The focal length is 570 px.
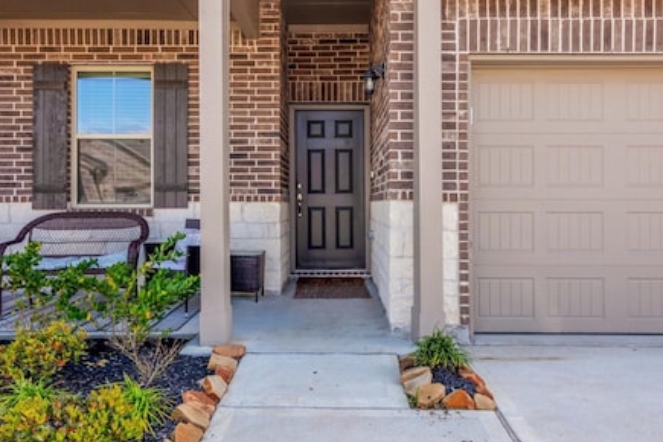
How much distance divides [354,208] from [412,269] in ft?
9.14

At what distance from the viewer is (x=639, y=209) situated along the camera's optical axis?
444cm

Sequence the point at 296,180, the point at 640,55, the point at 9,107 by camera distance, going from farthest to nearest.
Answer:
1. the point at 296,180
2. the point at 9,107
3. the point at 640,55

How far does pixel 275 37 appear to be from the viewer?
226 inches

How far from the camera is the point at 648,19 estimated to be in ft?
13.8

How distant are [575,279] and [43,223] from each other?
4.92 m

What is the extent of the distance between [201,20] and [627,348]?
3.82 m

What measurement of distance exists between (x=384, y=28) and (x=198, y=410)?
3.25 meters

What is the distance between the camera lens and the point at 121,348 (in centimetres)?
355

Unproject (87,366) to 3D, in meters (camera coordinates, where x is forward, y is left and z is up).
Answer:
(3.55, 1.50, -0.89)

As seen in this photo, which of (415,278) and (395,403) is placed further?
(415,278)

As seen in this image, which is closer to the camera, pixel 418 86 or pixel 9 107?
pixel 418 86

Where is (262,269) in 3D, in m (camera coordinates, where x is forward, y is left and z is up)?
(5.70, 0.69, -0.47)

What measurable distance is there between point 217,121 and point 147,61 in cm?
252

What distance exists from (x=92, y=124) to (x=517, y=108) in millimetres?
4320

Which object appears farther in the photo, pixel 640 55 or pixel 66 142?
pixel 66 142

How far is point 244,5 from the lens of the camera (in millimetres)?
4811

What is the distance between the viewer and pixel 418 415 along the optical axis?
2.96 m

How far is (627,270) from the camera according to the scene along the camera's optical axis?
14.6 feet

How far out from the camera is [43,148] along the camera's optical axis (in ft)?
19.2

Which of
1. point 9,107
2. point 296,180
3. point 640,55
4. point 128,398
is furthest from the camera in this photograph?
point 296,180

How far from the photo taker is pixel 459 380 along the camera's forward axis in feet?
10.8

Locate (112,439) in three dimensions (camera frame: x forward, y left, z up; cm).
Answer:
(237, 89, -89)
